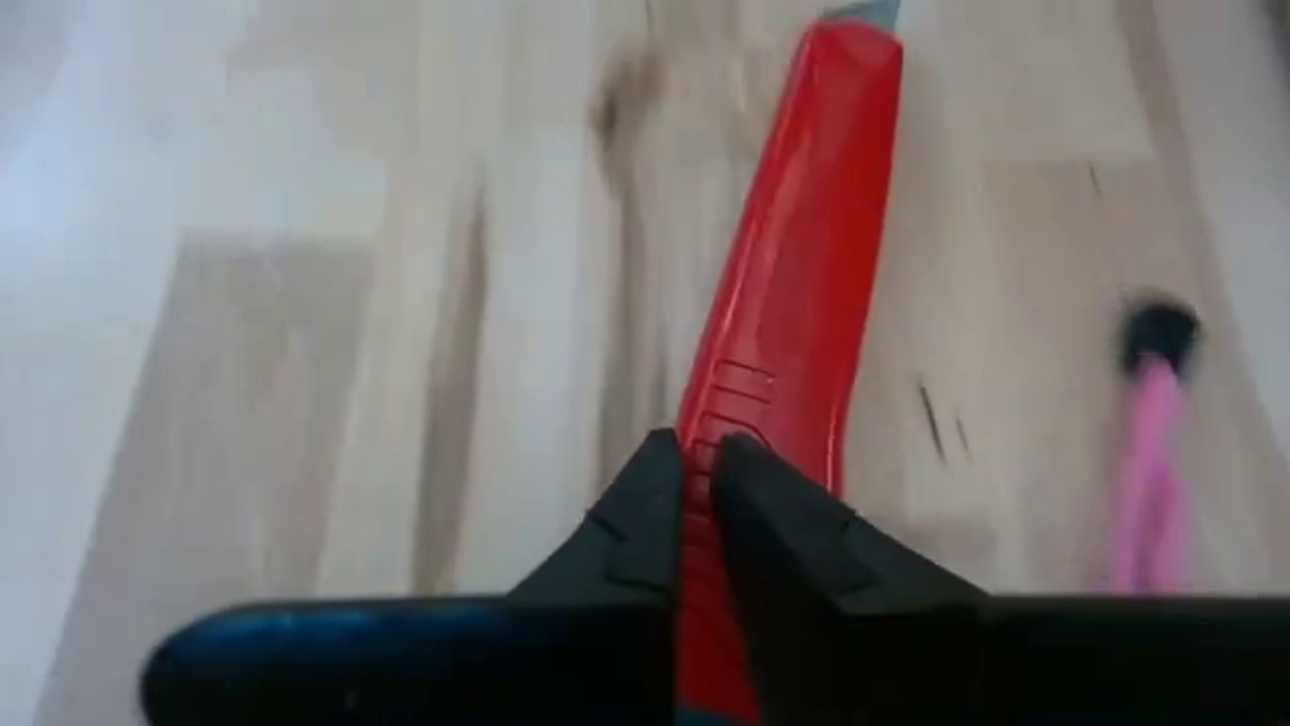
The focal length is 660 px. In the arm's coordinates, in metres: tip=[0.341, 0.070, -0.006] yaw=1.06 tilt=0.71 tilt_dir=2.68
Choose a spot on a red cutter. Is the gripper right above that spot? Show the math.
Red cutter: at (777, 359)
Going straight down, the gripper lands at: (702, 482)
Offset right in the picture ≈ 0.013 m
Offset up in the picture ≈ 0.020 m
Picture right, in the arm's axes = (cos(yaw), sin(yaw)) = (cos(1.06), sin(1.06)) = (0.489, 0.872)
Picture up, in the arm's axes = (-sin(yaw), cos(yaw)) = (-0.872, 0.489)
Move = offset right × picture right + offset up × picture up = 0.013 × (0.489, 0.872) + 0.020 × (-0.872, 0.489) = (-0.011, 0.021) m
Target = tip + move = (0.341, 0.070) + (-0.011, 0.021) = (0.330, 0.091) m
Distance to move = √((-0.011)² + 0.021²) = 0.024 m
Lined up (within 0.02 m)? 0.024 ≥ 0.02, so no
